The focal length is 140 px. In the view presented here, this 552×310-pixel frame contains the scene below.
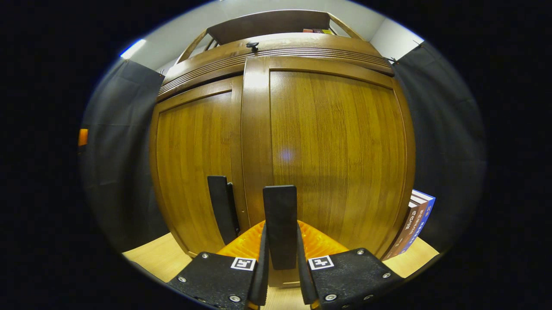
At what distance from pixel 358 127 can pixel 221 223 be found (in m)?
0.28

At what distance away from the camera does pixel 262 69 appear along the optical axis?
0.17 m

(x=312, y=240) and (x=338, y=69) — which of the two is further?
(x=338, y=69)

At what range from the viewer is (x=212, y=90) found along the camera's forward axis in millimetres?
206

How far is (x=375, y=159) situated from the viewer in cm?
18.4

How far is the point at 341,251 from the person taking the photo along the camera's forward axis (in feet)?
0.24

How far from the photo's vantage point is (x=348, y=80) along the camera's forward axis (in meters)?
0.17

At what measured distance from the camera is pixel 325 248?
8.2 centimetres

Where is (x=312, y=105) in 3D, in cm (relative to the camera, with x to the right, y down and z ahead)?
(4.9, -8.4, 17.8)

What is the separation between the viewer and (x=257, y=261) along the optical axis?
6.8cm

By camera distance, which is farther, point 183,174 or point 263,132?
point 183,174

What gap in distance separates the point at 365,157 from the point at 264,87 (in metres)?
0.19

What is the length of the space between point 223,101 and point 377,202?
33.9 centimetres

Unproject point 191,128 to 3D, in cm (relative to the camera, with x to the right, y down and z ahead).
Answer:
(-15.8, -6.3, 21.3)

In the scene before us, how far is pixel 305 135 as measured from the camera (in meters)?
0.18

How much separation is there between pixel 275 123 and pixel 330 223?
7.60 inches

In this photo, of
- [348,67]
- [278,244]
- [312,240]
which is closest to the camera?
[312,240]

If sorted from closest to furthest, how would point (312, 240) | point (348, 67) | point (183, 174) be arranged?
point (312, 240)
point (348, 67)
point (183, 174)

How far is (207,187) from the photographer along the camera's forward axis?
22.1 centimetres

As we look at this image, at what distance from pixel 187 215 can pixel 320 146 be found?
0.30 meters

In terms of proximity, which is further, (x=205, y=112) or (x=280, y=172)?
(x=205, y=112)

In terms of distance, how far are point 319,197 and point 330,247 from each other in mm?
107

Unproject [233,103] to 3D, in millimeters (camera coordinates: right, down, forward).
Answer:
(-74, -102, 206)
